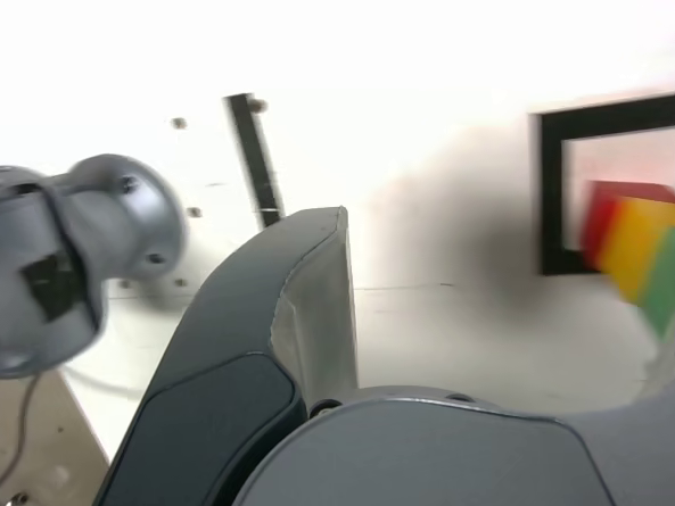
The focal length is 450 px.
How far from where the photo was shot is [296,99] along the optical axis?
0.285 meters

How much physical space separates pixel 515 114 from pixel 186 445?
0.835ft

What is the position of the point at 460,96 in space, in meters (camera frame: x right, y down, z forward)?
(0.072, -0.092, 0.260)

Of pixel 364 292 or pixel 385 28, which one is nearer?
pixel 385 28

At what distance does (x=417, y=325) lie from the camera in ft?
1.099

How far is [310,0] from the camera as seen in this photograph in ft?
0.847

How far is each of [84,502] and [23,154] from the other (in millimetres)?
2308

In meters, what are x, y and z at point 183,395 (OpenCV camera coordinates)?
(-0.024, 0.022, 0.070)

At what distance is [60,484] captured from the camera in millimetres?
2068

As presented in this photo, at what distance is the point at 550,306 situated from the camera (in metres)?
0.302

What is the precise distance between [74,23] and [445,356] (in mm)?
355

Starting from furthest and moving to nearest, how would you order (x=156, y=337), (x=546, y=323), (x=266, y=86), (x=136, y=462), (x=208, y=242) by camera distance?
(x=156, y=337) → (x=208, y=242) → (x=546, y=323) → (x=266, y=86) → (x=136, y=462)

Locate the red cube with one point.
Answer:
[602,223]

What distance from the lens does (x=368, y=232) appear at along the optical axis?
1.025ft

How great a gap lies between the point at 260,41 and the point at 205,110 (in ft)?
0.201

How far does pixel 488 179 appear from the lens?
27.6 centimetres

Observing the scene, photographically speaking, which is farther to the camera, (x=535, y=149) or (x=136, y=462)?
(x=535, y=149)

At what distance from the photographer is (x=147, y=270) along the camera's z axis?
0.354 m
